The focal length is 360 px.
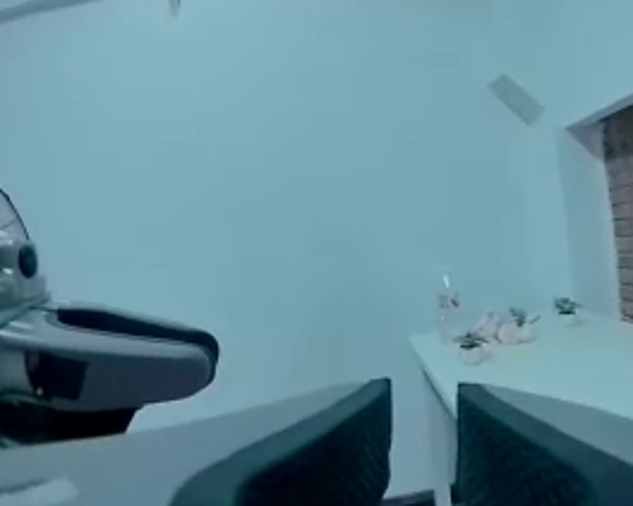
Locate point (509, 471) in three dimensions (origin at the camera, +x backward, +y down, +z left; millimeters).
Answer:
(-78, 58, -45)

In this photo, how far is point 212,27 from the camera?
4.093ft

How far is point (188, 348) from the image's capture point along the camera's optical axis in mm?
183

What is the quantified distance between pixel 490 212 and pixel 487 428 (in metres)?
1.244

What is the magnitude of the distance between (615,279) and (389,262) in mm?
821

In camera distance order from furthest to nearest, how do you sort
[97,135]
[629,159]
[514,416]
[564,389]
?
[97,135] > [629,159] > [564,389] > [514,416]

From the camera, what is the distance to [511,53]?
3.555 feet

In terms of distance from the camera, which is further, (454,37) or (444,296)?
(454,37)

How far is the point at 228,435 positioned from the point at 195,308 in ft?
4.201

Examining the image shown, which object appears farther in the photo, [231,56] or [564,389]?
[231,56]

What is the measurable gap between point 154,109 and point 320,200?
696 mm

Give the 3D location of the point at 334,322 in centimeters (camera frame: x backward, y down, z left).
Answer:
(-123.7, 23.5, -5.6)

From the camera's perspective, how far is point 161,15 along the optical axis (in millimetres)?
1264

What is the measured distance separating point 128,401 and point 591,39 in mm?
1299

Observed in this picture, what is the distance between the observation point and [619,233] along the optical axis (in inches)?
37.50

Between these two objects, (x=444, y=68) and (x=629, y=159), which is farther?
(x=444, y=68)

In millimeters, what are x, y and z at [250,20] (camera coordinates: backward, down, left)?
(-1235, -853, 289)

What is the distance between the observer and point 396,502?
1.263 metres

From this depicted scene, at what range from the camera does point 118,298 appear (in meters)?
1.301

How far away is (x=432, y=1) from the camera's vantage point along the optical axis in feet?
3.855

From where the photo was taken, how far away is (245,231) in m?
1.254

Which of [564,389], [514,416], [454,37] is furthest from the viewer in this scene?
[454,37]

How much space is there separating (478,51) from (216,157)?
3.463 ft
